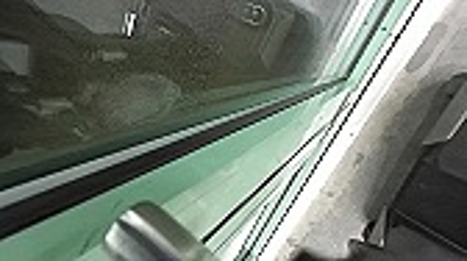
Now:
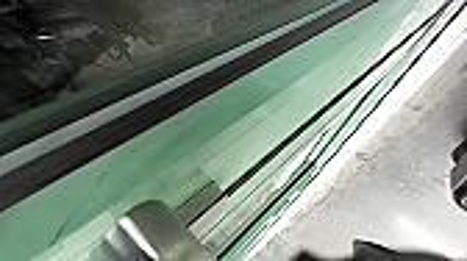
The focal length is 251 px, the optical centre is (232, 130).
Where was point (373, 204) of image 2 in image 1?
out of view
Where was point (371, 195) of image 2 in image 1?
out of view
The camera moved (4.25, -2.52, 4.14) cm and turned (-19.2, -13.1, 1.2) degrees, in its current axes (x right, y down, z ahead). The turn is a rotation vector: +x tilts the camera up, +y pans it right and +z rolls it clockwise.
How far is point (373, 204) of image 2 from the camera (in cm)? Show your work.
Same point in image 1: out of view, so can't triangulate
Depth ≈ 104.5 cm
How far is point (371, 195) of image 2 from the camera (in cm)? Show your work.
Same point in image 1: out of view, so can't triangulate
Depth ≈ 105.6 cm
